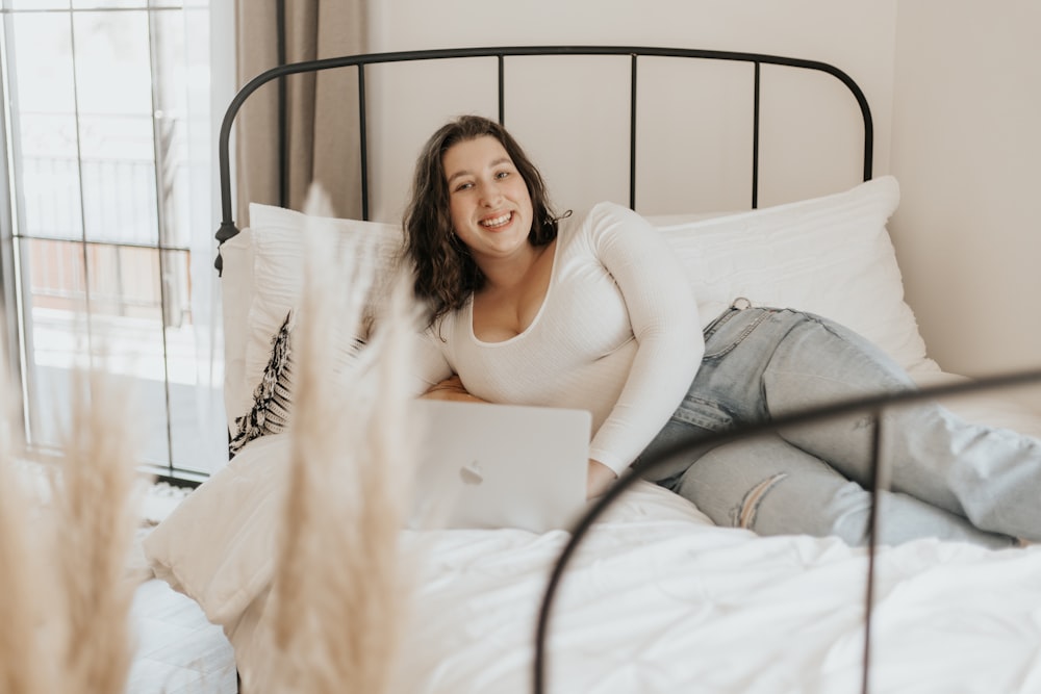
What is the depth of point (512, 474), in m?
1.34
